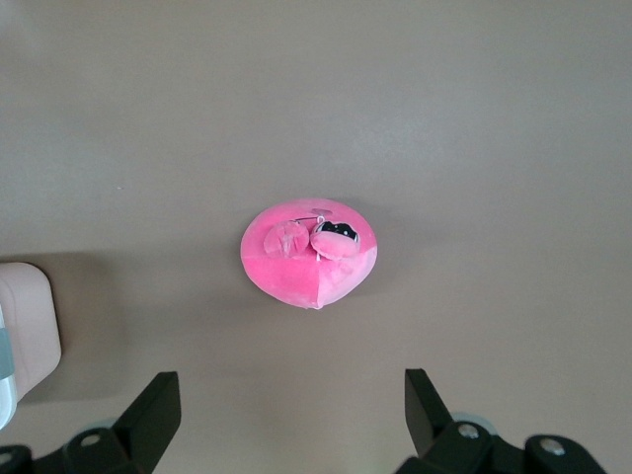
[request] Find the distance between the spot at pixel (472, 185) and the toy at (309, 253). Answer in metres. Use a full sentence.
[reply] The distance from the spot at pixel (472, 185) to the toy at (309, 253) is 0.302 meters.
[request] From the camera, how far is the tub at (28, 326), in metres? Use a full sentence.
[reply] The tub at (28, 326) lies at roughly 0.544 meters from the camera.
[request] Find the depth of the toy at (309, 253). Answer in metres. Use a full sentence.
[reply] The depth of the toy at (309, 253) is 0.448 meters.
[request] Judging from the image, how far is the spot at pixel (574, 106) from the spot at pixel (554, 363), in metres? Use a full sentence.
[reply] The vector from the spot at pixel (574, 106) to the spot at pixel (554, 363) has a length of 0.412 meters.
